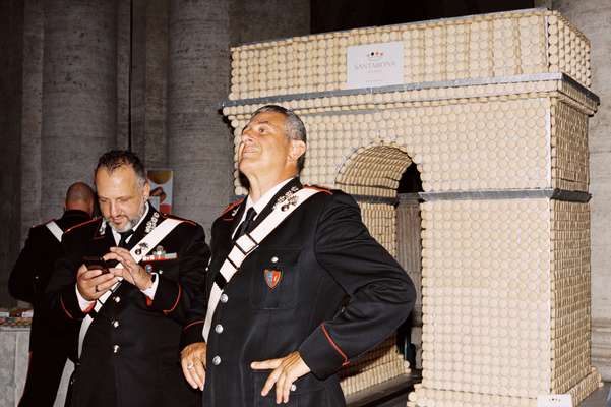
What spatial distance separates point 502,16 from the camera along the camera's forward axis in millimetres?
6430

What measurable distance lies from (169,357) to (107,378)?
0.29 meters

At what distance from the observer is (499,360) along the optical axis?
644 cm

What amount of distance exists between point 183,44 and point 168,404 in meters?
6.45

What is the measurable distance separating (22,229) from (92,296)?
805cm

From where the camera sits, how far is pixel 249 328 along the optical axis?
262 centimetres

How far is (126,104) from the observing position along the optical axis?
11.4 metres

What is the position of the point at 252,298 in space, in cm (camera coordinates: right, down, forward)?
(-18, 32, 266)

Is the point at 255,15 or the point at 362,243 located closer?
the point at 362,243

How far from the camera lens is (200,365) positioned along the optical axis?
2.79 metres

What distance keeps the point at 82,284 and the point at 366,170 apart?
483 cm

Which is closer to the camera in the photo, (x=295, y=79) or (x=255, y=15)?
(x=295, y=79)

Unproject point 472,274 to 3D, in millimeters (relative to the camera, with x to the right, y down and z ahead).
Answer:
(1409, 597, 6570)

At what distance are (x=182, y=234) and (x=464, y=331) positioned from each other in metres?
3.72

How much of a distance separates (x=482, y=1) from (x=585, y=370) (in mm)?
8351

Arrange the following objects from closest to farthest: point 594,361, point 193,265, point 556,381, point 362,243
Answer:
point 362,243, point 193,265, point 556,381, point 594,361

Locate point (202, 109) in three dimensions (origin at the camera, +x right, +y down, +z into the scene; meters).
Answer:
(-1.23, -1.13, 9.31)

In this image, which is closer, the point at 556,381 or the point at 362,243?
the point at 362,243

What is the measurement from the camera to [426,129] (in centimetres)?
684

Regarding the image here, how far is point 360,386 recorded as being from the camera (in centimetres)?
781

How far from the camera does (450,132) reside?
265 inches

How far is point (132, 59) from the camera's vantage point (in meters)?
11.5

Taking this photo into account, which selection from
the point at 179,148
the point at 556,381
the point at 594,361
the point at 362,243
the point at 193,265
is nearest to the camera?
the point at 362,243
